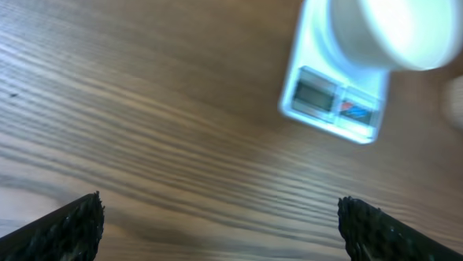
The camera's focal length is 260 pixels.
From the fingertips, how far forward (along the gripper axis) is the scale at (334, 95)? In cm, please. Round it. 24 cm.
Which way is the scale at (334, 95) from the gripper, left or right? Right.
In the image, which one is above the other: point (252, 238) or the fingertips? The fingertips.
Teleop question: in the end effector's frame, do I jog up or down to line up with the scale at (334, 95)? Down.
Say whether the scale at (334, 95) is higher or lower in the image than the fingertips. Higher.
